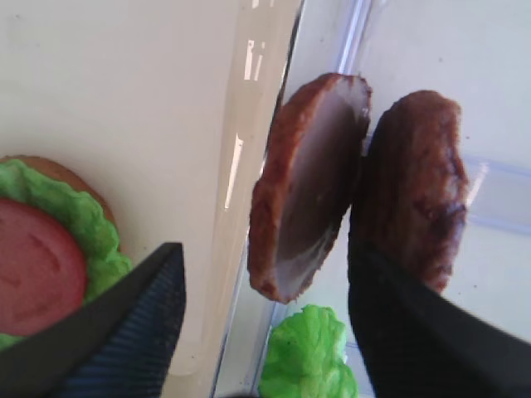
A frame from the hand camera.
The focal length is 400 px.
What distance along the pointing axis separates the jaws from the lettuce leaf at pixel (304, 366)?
7.2 cm in the pointing direction.

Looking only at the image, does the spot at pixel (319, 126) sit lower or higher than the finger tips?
The spot at pixel (319, 126) is higher in the image.

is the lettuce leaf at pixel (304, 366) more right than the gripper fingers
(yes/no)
Yes

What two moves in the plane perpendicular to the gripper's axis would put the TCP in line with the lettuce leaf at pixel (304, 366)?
It's 2.2 cm right and 11.2 cm down.

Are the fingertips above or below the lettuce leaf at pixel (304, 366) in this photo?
In the photo, the fingertips are above the lettuce leaf at pixel (304, 366).

